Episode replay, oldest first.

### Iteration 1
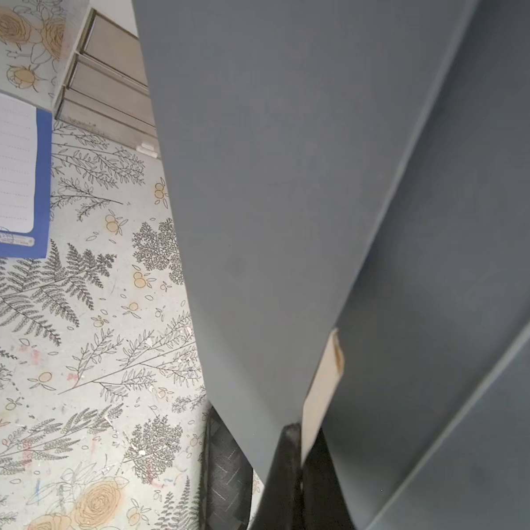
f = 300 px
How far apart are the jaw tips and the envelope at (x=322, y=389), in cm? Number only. 3.2

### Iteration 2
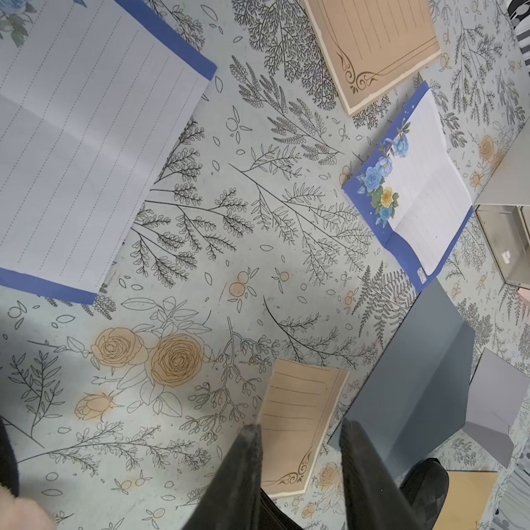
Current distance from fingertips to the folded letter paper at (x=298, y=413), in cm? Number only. 21.3
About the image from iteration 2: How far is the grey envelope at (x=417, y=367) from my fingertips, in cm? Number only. 32.7
